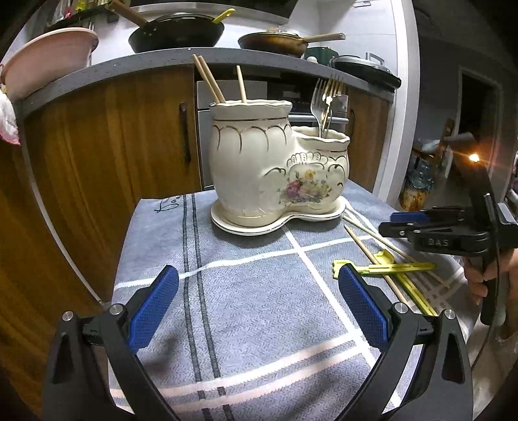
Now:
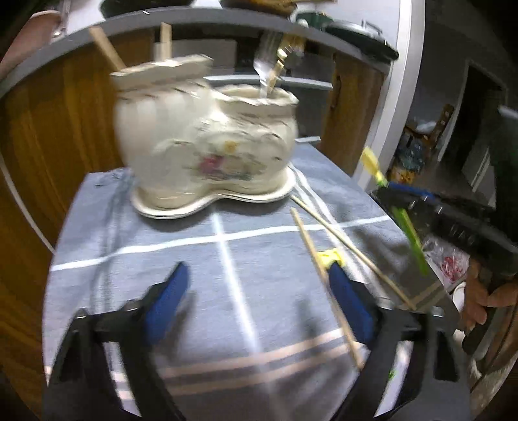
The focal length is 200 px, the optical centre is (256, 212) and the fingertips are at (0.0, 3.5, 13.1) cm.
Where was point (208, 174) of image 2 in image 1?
[290, 197]
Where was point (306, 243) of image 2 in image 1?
[363, 249]
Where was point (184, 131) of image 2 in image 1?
[282, 161]
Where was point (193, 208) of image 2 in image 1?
[275, 225]
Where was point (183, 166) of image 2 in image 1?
[277, 189]
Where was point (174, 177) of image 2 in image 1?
[267, 199]
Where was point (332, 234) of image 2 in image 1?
[379, 241]
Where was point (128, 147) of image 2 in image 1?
[233, 171]
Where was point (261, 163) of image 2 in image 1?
[330, 187]
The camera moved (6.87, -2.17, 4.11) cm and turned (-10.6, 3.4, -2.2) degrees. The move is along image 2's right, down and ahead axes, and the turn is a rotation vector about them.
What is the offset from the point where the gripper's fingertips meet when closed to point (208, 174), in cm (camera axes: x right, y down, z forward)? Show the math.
In image 1: (290, 197)
Lens distortion: small
Without the rotation = (290, 197) rotated by (10.6, -3.4, 2.2) degrees = (280, 160)
Parallax in x = 280 − 208 = 72 px
Pixels from centre = 280 − 256 = 24 px
Depth = (focal length × move right − pixels from centre × move ahead) ÷ parallax = (200 × 6.87 − 24 × 4.11) ÷ 72 = (1374 − 98.64) ÷ 72 = 1275.36 ÷ 72 = 17.7 cm
Right of the camera ≈ -4.4 cm
Down from the camera ≈ -3.5 cm
From the fingertips = (right, down, depth) − fingertips = (-4.4, -3.5, 17.7) − (0.0, 3.5, 13.1) = (-4.4, -7.0, 4.6) cm
If I closed now, would that point be between the fingertips? no
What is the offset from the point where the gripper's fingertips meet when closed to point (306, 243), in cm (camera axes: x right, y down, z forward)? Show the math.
In image 1: (363, 249)
Lens distortion: too large to triangulate
Estimated depth ≈ 19.1 cm
Right of the camera ≈ 4.9 cm
Down from the camera ≈ 3.1 cm
From the fingertips = (right, down, depth) − fingertips = (4.9, 3.1, 19.1) − (0.0, 3.5, 13.1) = (4.9, -0.4, 6.0) cm
If I closed now, would that point be between the fingertips? no
